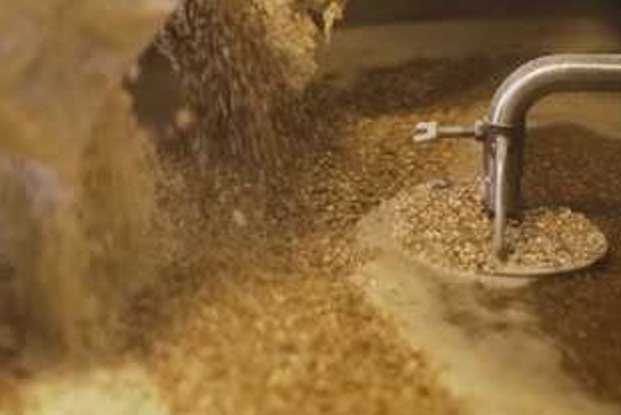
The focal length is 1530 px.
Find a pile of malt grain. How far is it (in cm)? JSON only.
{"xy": [471, 231], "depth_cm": 165.0}
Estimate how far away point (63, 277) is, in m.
1.41
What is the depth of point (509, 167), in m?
1.61
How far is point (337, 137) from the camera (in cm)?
189.7
